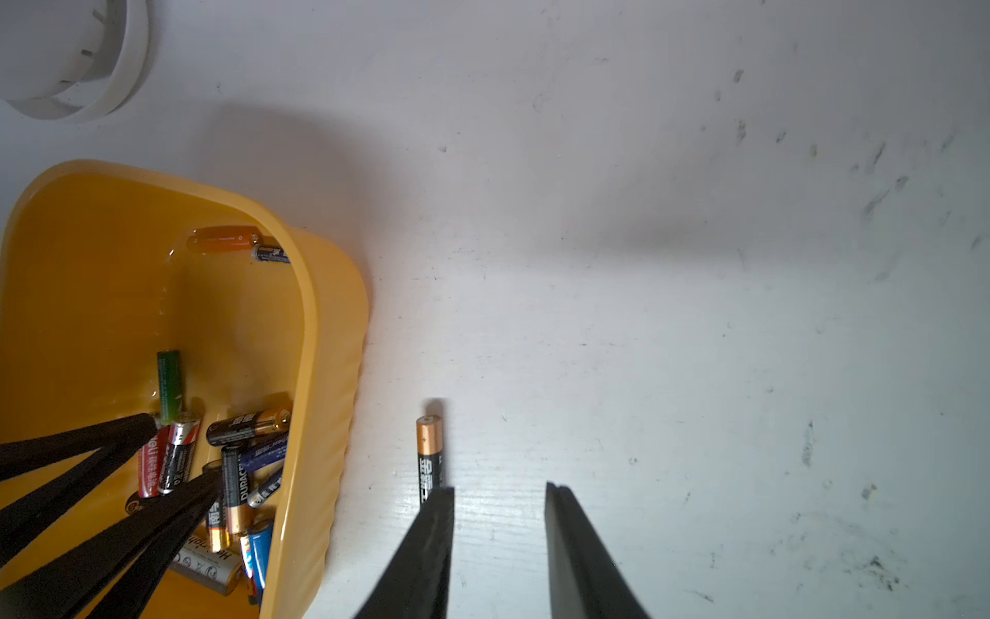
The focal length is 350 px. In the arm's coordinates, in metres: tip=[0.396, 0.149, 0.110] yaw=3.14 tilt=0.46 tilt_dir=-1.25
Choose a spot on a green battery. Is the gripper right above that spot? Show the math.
Green battery: pixel (170, 362)
Spot straight below the gripper: (523, 401)
Error right in the picture ~ -0.218 m
Error up in the picture ~ 0.016 m
Picture right, in the arm's axes = (cos(yaw), sin(yaw)) = (cos(3.14), sin(3.14)) = (-1.000, 0.002)
Picture up, in the arm's axes = (-sin(yaw), cos(yaw)) = (-0.002, -1.000)
Move = error right * picture right + error up * picture up = -0.218 * (-1.000, 0.002) + 0.016 * (-0.002, -1.000) = (0.218, -0.016) m
Target = tip + move = (0.396, 0.149) + (0.218, -0.016) = (0.614, 0.133) m
Length of the move = sqrt(0.218**2 + (-0.016)**2) = 0.219 m
Lined up (within 0.02 m)? 0.219 >= 0.02, so no
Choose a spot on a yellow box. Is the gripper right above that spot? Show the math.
Yellow box: pixel (111, 295)
Spot straight below the gripper: (523, 401)
Error right in the picture ~ -0.234 m
Error up in the picture ~ 0.054 m
Picture right, in the arm's axes = (cos(yaw), sin(yaw)) = (cos(3.14), sin(3.14)) = (-1.000, 0.002)
Picture up, in the arm's axes = (-sin(yaw), cos(yaw)) = (-0.002, -1.000)
Move = error right * picture right + error up * picture up = -0.234 * (-1.000, 0.002) + 0.054 * (-0.002, -1.000) = (0.234, -0.054) m
Target = tip + move = (0.396, 0.149) + (0.234, -0.054) = (0.630, 0.095) m
Length of the move = sqrt(0.234**2 + (-0.054)**2) = 0.240 m
Lined up (within 0.02 m)? 0.240 >= 0.02, so no
